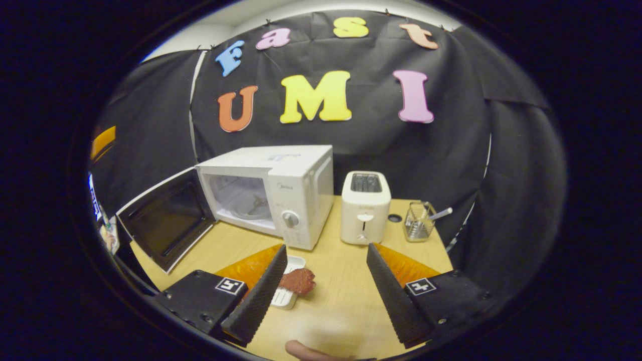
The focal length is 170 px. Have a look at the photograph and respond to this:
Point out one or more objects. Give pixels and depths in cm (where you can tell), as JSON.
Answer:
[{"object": "food", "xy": [298, 280], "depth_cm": 22.7}, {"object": "wire holder", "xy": [418, 221]}, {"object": "small white tray", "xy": [286, 295], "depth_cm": 23.4}, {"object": "microwave", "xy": [281, 192], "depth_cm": 32.6}, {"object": "toaster", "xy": [364, 208], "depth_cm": 36.2}, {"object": "wood counter", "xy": [341, 300], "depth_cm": 24.7}]

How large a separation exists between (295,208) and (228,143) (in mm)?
785

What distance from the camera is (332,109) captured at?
0.650 meters

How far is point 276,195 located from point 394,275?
295mm

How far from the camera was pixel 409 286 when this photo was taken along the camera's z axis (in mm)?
62

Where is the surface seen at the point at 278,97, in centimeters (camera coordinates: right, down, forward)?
(-22.5, -49.1, 66.7)

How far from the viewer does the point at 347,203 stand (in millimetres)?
375

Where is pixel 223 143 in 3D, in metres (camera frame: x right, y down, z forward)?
(-0.616, -0.282, 0.827)

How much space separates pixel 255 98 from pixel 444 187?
44.04 inches

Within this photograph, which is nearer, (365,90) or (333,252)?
(333,252)

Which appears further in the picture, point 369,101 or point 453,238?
point 453,238

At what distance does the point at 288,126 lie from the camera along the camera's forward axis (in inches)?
28.37

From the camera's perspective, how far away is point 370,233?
389 mm

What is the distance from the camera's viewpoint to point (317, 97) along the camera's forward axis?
64.0cm

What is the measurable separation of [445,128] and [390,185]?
427 mm

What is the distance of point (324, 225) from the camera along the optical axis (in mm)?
512

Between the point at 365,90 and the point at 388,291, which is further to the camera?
the point at 365,90

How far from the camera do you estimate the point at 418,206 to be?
450 mm
